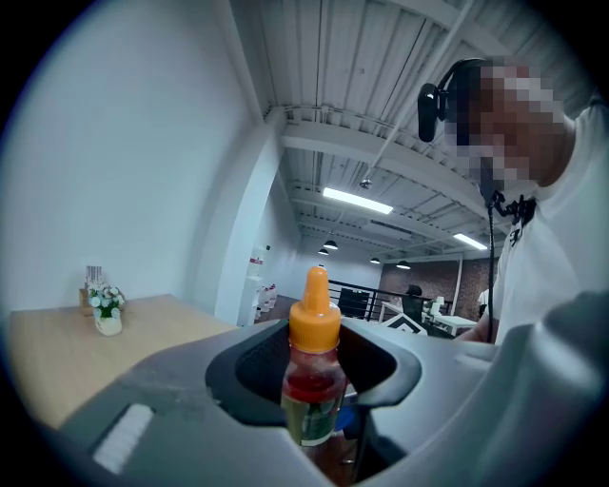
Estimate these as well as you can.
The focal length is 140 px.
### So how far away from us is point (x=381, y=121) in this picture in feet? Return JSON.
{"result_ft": 4.1}

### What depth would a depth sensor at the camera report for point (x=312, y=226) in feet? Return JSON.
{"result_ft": 15.0}

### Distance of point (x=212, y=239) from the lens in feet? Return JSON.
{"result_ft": 3.7}

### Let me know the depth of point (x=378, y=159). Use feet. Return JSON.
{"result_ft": 4.6}

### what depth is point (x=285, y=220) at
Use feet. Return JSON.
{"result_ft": 11.9}

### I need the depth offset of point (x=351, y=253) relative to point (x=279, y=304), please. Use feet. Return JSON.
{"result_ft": 3.5}

